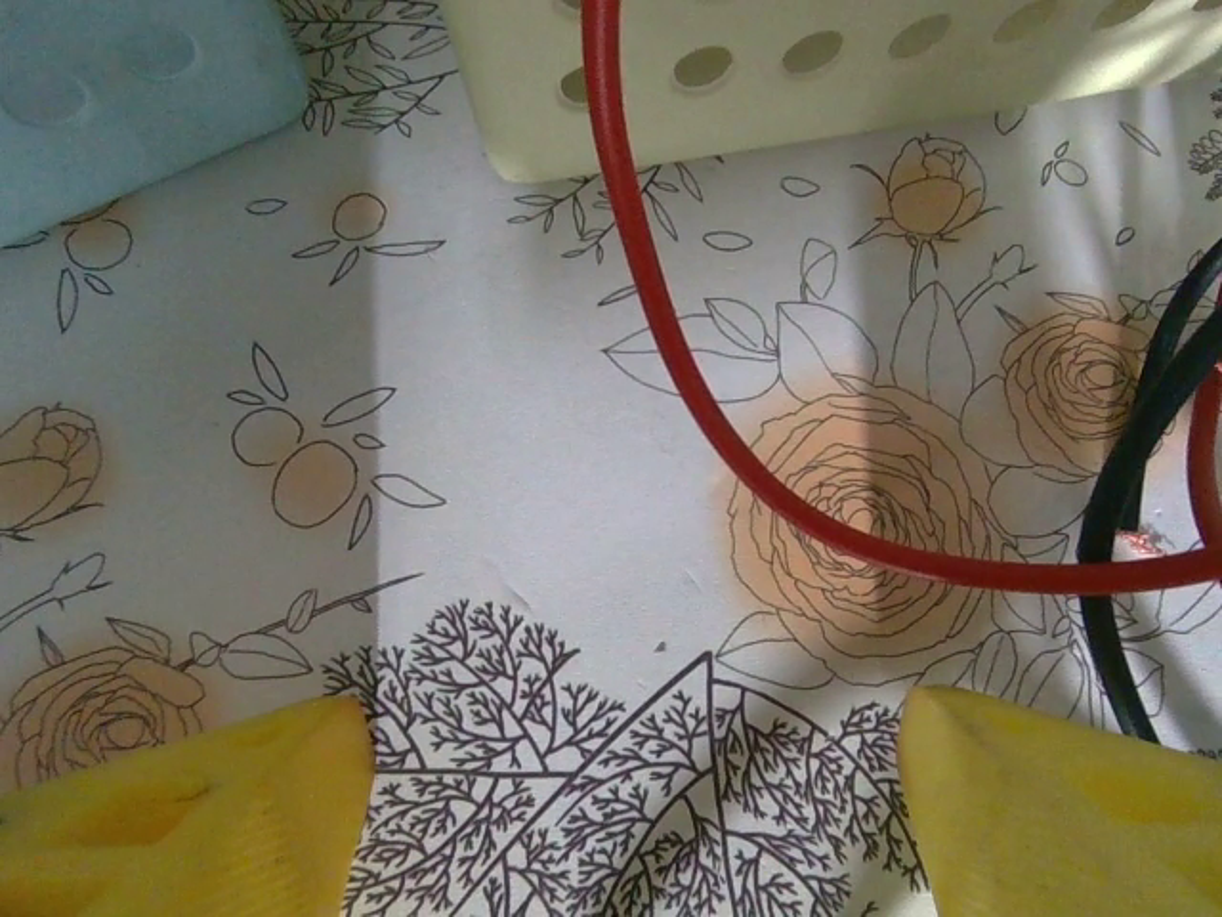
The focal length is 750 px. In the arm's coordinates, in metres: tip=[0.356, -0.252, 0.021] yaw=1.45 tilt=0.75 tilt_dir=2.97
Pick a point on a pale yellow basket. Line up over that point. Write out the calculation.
Pale yellow basket: pixel (722, 75)
Going straight down, the gripper lands at: (630, 730)
Offset right in the image ≈ 0.012 m
Offset up in the image ≈ 0.082 m
Image right, in the arm's axes = (cos(yaw), sin(yaw)) = (cos(1.45), sin(1.45)) = (0.121, 0.993)
Image up, in the arm's axes = (-sin(yaw), cos(yaw)) = (-0.993, 0.121)
Move = offset right × image right + offset up × image up = 0.012 × (0.121, 0.993) + 0.082 × (-0.993, 0.121) = (-0.080, 0.022) m
Target = tip + move = (0.356, -0.252) + (-0.080, 0.022) = (0.276, -0.230) m
Length of the move = √((-0.080)² + 0.022²) = 0.083 m
Lined up already (within 0.02 m)? 0.083 ≥ 0.02, so no
